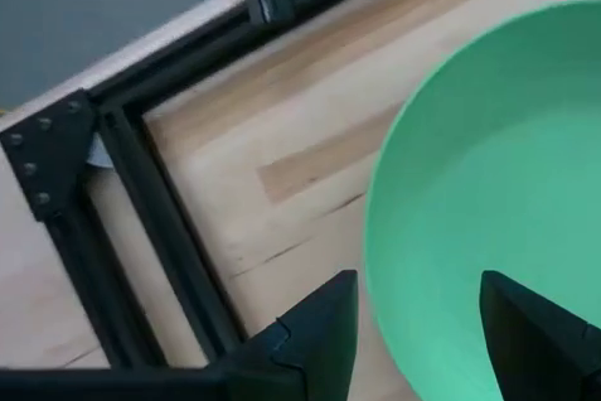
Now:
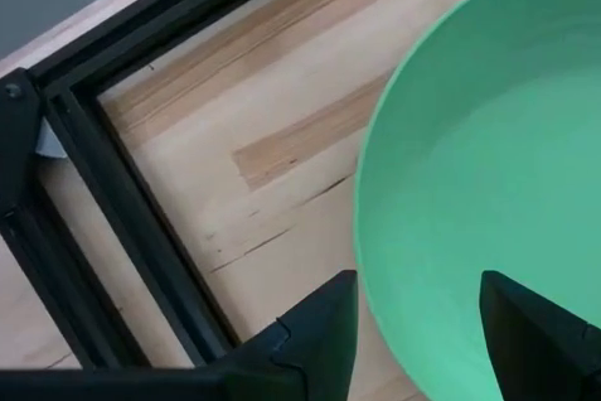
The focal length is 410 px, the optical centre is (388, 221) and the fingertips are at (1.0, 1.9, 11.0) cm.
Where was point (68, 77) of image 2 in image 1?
[121, 97]
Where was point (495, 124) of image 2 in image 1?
[501, 151]
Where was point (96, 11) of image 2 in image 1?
[150, 43]
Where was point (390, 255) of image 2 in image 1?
[397, 266]
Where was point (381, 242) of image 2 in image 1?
[389, 254]
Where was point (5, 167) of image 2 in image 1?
[57, 173]
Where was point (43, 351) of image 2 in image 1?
[66, 346]
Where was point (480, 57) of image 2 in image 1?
[487, 91]
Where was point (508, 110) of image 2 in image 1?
[513, 139]
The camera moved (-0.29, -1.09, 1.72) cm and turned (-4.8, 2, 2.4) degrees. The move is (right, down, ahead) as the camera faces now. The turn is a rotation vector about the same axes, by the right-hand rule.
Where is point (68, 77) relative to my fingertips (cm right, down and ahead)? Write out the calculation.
Same point in image 1: (121, 97)
Lens distortion: small
With the camera's turn undone = (121, 97) rotated by (4.8, -2, -2.4) degrees = (86, 67)
Parallax in x = 86 - 68 = 18 px
Pixels from centre = 86 - 388 = -302 px
Depth = (focal length · move right - pixels from centre · move ahead) / parallax = (410 · (-0.29) - (-302) · 1.72) / 18 = (-118.9 - (-519.44)) / 18 = 400.54 / 18 = 22.3 cm
Right of the camera ≈ -17.7 cm
Down from the camera ≈ -7.9 cm
Offset = (right, down, depth) - fingertips = (-17.7, -7.9, 22.3) - (1.0, 1.9, 11.0) = (-18.7, -9.8, 11.3) cm
Would closing now pinch that exact spot? no
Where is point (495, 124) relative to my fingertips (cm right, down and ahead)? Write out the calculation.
Same point in image 1: (501, 151)
Lens distortion: small, but the parallax is too slight for a reliable depth
Depth ≈ 22.2 cm
Right of the camera = (x - centre x) · depth / focal length = (495 - 388) · 22.2 / 410 = 5.8 cm
Down from the camera = (y - centre y) · depth / focal length = (124 - 221) · 22.2 / 410 = -5.3 cm
Offset = (right, down, depth) - fingertips = (5.8, -5.3, 22.2) - (1.0, 1.9, 11.0) = (4.8, -7.2, 11.2) cm
Would closing now pinch that exact spot? no
